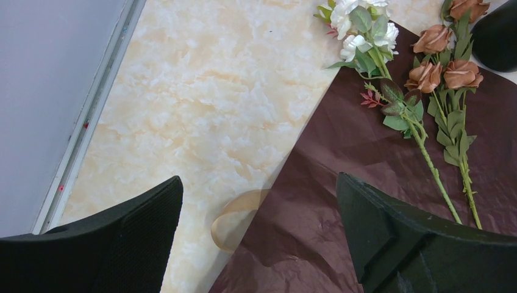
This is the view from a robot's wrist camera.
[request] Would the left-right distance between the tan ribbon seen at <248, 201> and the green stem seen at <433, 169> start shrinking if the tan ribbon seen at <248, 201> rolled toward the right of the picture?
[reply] yes
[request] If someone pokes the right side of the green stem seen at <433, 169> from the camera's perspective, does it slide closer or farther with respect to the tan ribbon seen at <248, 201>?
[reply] closer
